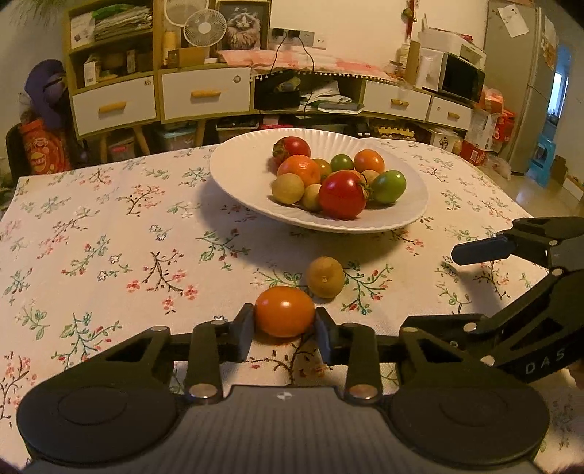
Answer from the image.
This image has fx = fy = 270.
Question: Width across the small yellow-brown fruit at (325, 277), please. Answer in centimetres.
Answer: It's about 2.7 cm across.

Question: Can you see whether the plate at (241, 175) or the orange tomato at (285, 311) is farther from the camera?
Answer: I'd go with the plate.

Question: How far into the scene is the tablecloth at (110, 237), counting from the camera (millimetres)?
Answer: About 206 mm.

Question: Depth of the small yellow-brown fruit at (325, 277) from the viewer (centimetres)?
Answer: Looks like 17.2 cm.

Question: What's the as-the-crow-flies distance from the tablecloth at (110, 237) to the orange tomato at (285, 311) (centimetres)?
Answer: The distance is about 17.4 cm.

